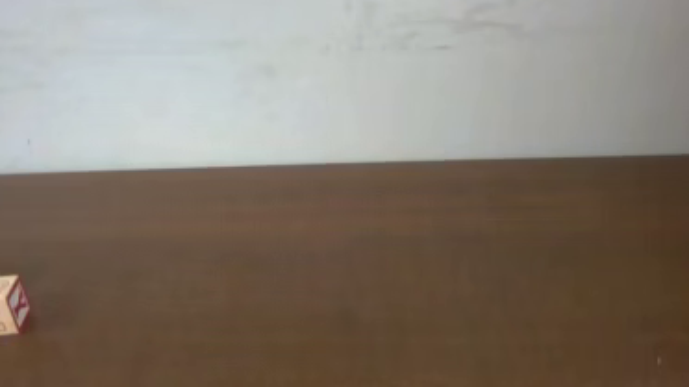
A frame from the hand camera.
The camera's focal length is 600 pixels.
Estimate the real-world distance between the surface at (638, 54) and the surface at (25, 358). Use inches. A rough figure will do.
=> 23 inches
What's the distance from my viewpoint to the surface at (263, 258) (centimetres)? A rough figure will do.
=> 48 centimetres
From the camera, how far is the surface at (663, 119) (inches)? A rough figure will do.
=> 24 inches
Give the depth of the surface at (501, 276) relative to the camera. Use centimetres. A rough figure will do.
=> 44 centimetres
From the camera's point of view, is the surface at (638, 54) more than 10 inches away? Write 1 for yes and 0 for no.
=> 1
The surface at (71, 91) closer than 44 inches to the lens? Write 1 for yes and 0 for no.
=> 1
